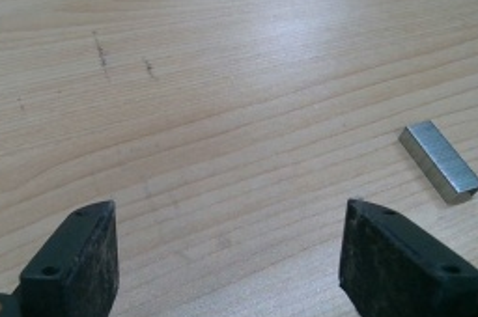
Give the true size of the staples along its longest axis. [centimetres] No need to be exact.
4 cm
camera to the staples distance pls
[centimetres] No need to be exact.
16 cm
